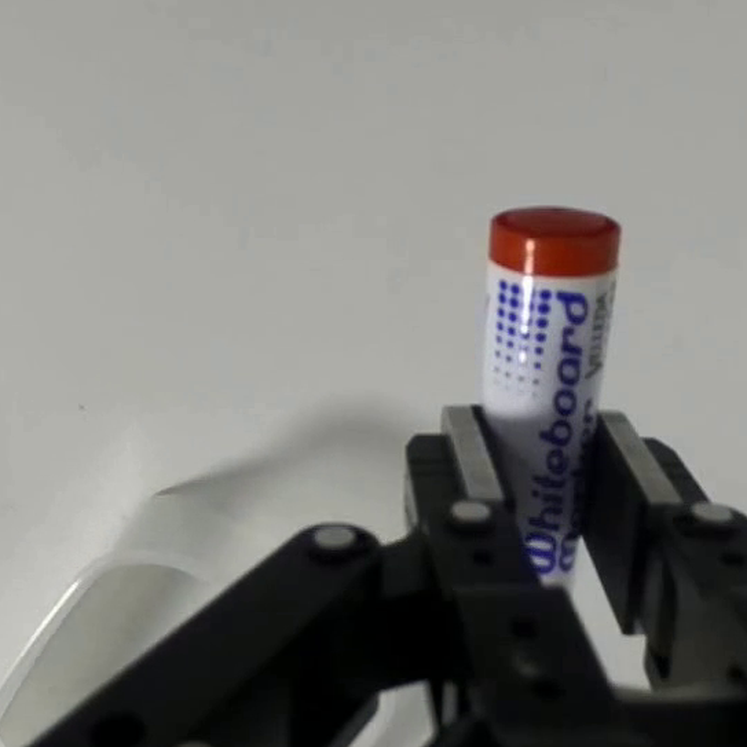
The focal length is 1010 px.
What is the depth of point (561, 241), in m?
0.145
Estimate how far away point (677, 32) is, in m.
0.276
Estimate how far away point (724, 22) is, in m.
0.276
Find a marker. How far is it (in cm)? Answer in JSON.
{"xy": [550, 244], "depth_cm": 14.5}
